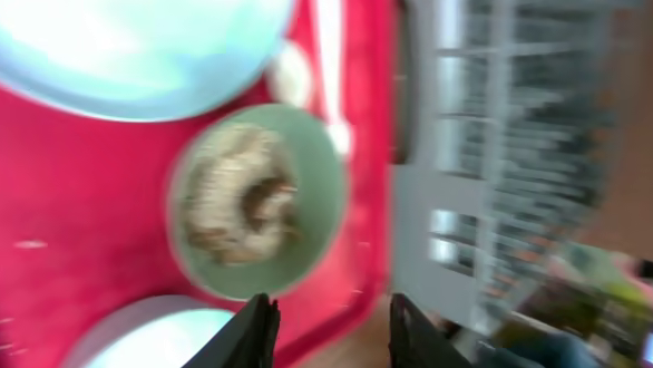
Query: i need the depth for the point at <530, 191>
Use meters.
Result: 0.517 m.
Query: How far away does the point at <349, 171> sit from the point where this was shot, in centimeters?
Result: 31.9 cm.
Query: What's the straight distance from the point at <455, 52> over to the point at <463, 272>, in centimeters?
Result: 19.8 cm.
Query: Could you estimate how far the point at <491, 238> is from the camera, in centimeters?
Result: 31.7 cm.
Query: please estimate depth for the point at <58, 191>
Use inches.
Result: 7.2 in.
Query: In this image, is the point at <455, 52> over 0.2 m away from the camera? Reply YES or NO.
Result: YES.
